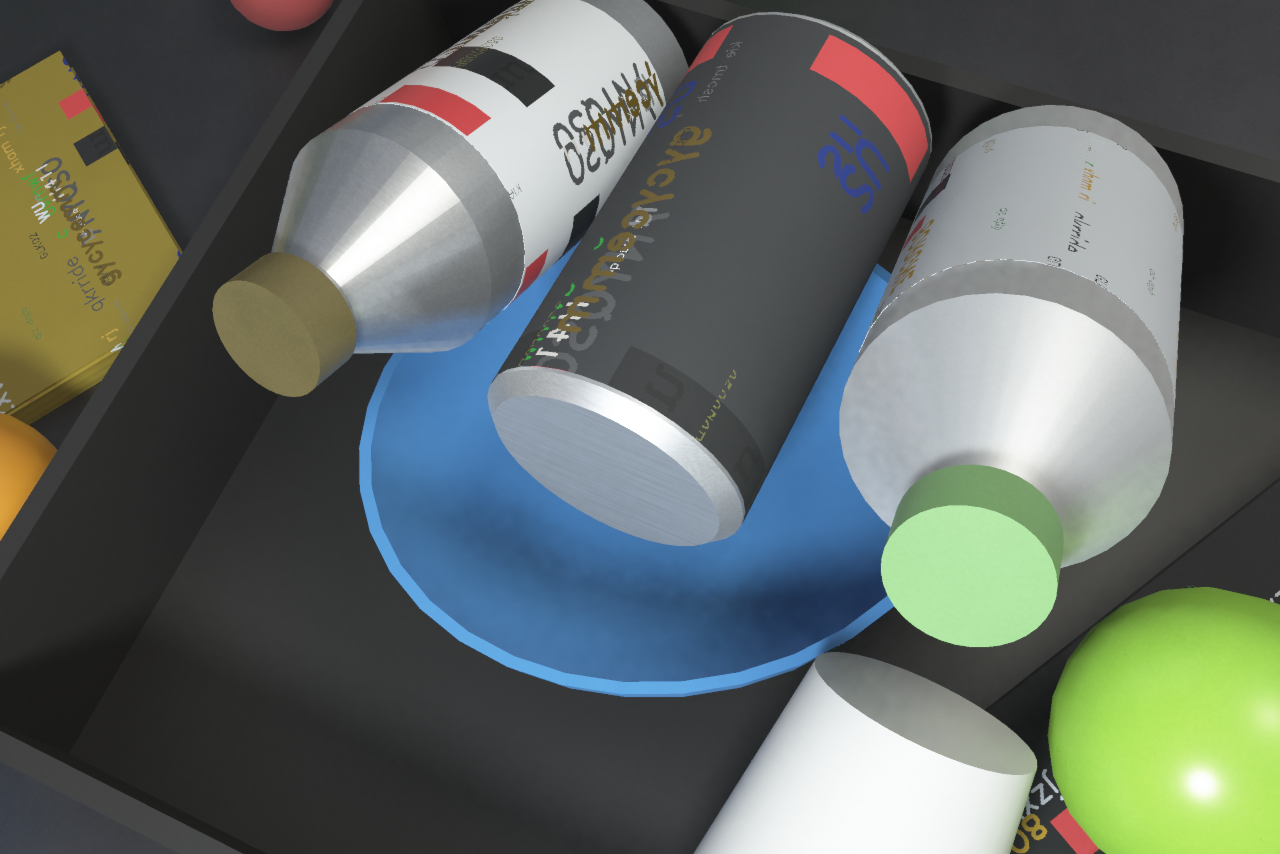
Operator: Estimate depth: the can at [715, 280].
Robot: Roughly 0.329 m.
Operator: I want to know how far the bottle at [1019, 370] is from the camera.
Robot: Roughly 0.271 m.
Operator: From where this photo was taken, how far away is the point at [4, 449]?
Robot: Roughly 0.413 m.
